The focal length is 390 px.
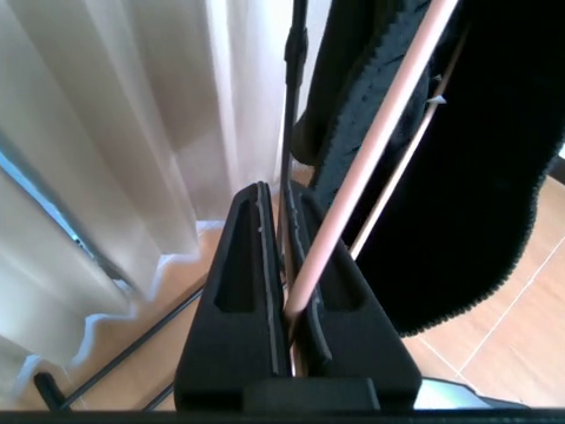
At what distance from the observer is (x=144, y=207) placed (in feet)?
3.196

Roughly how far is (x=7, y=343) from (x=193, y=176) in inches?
24.51

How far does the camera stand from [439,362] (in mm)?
1125

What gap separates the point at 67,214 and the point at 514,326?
1.251 m

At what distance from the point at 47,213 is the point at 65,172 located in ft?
0.362

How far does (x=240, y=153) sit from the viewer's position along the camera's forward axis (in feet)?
3.846

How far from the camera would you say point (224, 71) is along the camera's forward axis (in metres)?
0.789

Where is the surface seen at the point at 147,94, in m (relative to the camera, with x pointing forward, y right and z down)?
(0.753, -0.272, -0.237)

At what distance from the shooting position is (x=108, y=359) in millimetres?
1104

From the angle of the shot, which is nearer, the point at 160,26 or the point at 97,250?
the point at 160,26

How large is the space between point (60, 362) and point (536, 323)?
4.581ft

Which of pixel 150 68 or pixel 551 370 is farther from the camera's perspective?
pixel 551 370

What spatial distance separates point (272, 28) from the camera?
86.6 cm

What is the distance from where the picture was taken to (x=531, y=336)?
118.3cm

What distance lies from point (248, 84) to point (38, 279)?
70.6 cm

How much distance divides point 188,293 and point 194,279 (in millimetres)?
50

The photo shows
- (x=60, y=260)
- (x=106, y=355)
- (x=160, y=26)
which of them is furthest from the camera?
(x=106, y=355)

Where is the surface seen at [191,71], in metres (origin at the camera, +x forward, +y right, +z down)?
(0.752, -0.182, -0.281)

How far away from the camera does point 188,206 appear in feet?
3.758

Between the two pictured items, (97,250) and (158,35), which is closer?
(158,35)

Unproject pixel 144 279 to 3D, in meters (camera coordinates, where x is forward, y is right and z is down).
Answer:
(1.123, -0.417, 0.204)

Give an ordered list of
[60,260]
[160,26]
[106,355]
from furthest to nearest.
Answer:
1. [106,355]
2. [60,260]
3. [160,26]

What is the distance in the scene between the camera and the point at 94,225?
0.808m
